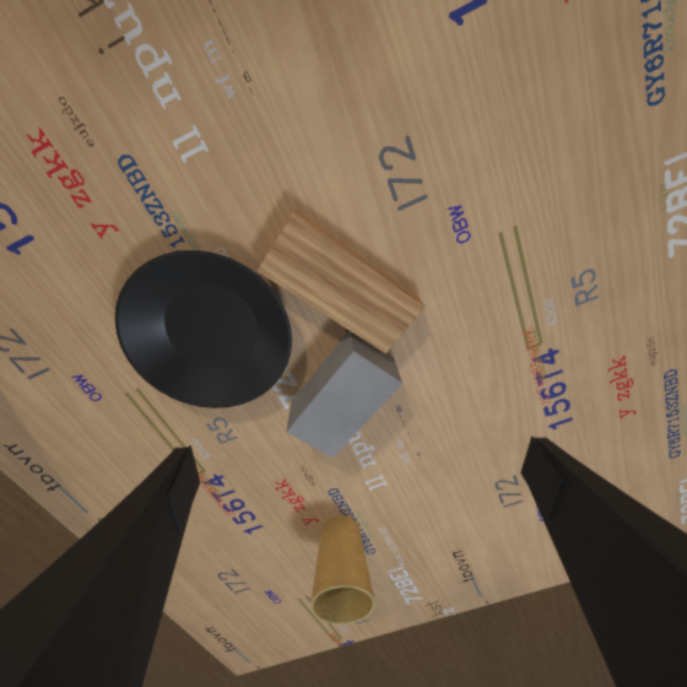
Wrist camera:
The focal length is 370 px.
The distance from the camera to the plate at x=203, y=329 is thirty-three centimetres.
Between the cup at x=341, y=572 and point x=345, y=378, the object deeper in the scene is the cup at x=341, y=572.
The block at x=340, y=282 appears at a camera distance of twenty-nine centimetres.
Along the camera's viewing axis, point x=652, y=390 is thirty-eight centimetres out.
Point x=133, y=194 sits twenty-nine centimetres from the camera.
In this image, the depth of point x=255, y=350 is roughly thirty-four centimetres.
